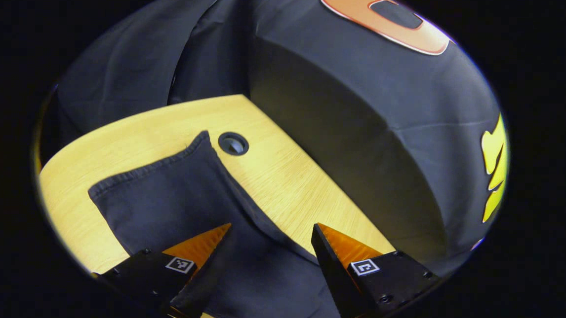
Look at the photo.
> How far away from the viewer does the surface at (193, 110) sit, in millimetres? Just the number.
258
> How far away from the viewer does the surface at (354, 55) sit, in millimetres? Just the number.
189
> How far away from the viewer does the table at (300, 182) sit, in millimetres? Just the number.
283
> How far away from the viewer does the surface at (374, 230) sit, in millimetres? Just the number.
315
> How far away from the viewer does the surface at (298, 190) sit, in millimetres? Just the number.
266
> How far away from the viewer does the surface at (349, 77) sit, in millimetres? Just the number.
211
